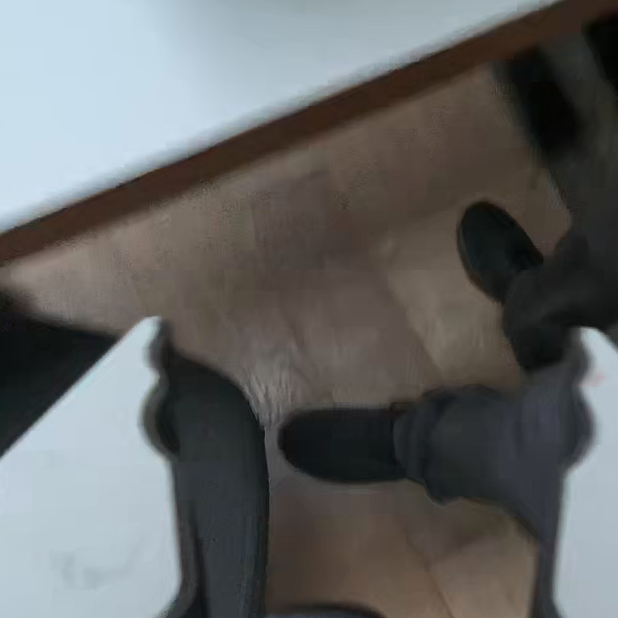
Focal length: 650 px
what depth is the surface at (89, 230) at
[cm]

The depth is 19.3 cm.

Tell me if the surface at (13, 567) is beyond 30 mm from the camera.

Yes.

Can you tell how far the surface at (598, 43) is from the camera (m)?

I'd say 1.132 m.

